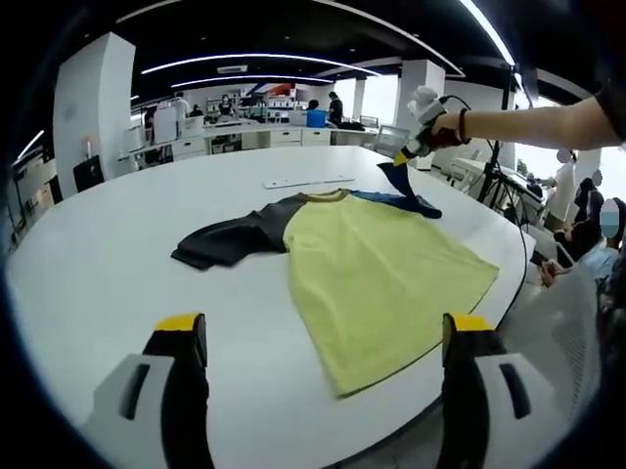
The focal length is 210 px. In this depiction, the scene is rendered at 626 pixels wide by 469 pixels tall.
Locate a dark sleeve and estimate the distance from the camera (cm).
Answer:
[227, 239], 31.6 cm

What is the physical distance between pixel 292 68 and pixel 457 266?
747.0 cm

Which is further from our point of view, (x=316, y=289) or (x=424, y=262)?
(x=424, y=262)

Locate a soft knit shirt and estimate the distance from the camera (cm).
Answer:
(377, 269), 30.0 cm

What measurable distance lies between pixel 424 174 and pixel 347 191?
539 mm

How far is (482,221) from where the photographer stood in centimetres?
49.8

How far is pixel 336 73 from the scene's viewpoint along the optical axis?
5731mm

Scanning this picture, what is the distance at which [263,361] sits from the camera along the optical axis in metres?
0.173

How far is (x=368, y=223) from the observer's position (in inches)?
16.33

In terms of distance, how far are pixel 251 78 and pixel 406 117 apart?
5015mm

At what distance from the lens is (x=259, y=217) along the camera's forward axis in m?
0.398

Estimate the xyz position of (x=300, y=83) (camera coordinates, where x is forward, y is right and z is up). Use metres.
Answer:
(5.801, -0.742, 5.064)

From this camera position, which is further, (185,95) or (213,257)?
(185,95)

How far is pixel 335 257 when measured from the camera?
317 mm

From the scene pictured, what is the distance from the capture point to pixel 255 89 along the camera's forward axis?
17.617ft

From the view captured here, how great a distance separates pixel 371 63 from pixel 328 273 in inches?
247.74

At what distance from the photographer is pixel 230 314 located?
216 millimetres

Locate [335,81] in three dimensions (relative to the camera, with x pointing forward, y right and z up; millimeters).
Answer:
(6017, 455, 5338)
